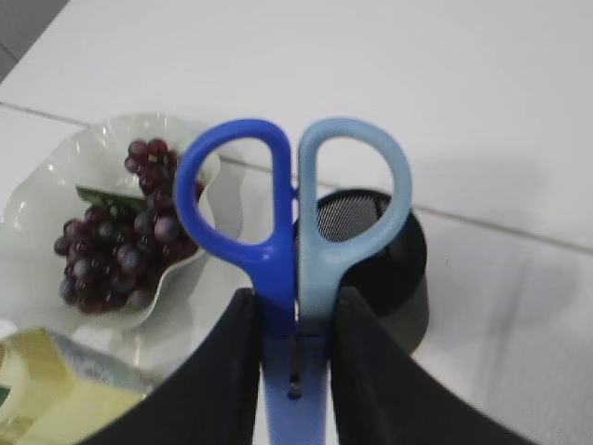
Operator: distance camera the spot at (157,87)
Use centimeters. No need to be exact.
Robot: Its depth is about 55 centimeters.
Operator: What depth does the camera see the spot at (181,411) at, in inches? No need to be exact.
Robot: The camera is 3 inches from the spot at (181,411).
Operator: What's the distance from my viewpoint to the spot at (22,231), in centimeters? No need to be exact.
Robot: Roughly 45 centimeters.
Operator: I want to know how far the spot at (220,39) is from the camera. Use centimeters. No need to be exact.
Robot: The depth is 56 centimeters.
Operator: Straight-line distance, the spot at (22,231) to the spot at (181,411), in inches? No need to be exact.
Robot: Straight line: 18 inches.
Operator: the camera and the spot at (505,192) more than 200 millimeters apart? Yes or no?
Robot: Yes
